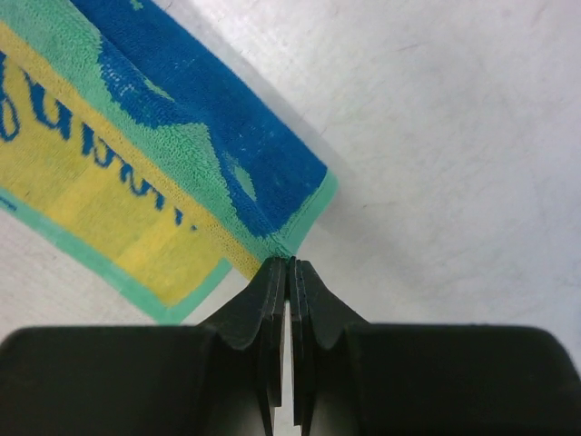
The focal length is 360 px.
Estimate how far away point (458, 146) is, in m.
0.234
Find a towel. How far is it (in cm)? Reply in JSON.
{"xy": [143, 199], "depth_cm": 22.5}
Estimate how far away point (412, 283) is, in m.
0.262
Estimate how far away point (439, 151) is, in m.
0.234
